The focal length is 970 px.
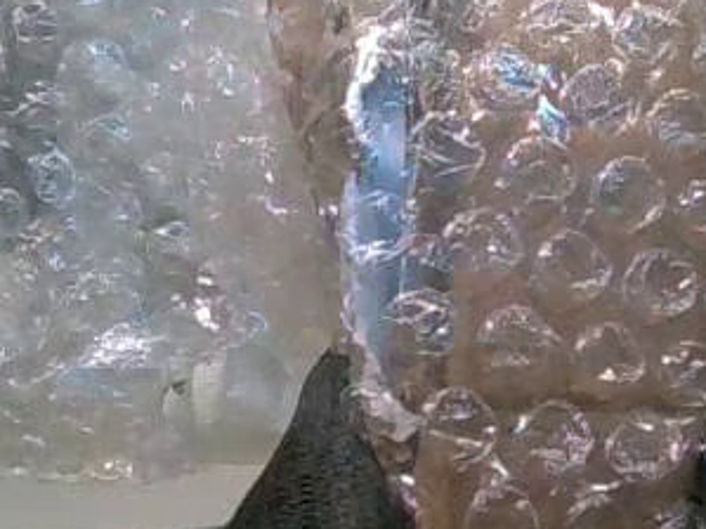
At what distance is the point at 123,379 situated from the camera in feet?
0.416

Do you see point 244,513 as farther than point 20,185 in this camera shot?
No

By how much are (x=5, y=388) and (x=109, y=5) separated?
0.173 ft

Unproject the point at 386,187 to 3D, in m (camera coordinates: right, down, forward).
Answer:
(0.003, -0.006, 0.082)

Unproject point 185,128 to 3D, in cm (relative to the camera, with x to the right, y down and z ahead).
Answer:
(-1.9, -1.6, 11.6)

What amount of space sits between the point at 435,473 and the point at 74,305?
72 mm

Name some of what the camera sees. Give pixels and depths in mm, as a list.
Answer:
- bubble wrap [383,145]: 83 mm

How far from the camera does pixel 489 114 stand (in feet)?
0.264

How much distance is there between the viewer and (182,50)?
115 mm

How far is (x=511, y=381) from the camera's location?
7.6 cm

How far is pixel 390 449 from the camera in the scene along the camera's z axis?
7.6 centimetres

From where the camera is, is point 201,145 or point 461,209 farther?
point 201,145

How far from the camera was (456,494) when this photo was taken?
2.95 inches

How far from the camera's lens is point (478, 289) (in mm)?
77

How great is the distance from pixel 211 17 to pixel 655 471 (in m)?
0.070

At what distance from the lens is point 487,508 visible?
0.075 metres

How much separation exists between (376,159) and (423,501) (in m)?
0.029
